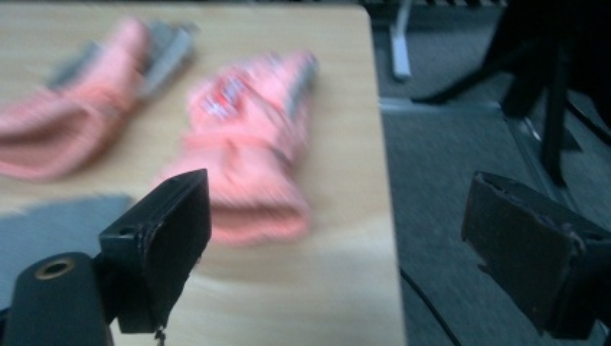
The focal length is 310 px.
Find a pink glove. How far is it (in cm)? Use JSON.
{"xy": [245, 142], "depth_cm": 19.2}
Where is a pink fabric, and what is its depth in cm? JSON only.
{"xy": [59, 126], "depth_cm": 22.2}
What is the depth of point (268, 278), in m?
0.188
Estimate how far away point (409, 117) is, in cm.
122.2
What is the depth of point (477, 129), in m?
1.170
